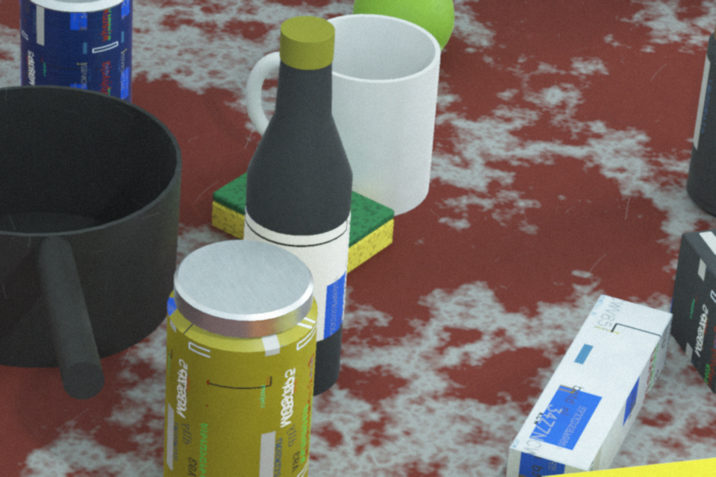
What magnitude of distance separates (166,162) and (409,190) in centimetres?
18.1

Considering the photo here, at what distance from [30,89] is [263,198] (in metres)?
0.232

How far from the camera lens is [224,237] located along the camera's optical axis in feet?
5.508

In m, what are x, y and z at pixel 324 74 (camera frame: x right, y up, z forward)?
(-0.018, 0.090, 1.442)

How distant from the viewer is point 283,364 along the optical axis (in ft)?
4.516

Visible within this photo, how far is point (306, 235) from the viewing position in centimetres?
147.7

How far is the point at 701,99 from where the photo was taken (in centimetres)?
170.6

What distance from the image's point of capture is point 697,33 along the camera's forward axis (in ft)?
6.368

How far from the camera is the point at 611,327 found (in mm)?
1556

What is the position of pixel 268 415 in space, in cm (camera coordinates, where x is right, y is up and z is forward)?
(-4.7, -9.4, 139.1)

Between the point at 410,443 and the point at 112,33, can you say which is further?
the point at 112,33

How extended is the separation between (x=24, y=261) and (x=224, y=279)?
6.83 inches

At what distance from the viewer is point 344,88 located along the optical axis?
5.434 ft

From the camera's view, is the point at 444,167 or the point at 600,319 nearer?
the point at 600,319

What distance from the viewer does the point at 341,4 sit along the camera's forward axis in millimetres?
1946

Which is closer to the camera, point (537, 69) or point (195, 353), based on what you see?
point (195, 353)

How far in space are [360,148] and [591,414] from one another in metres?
0.281
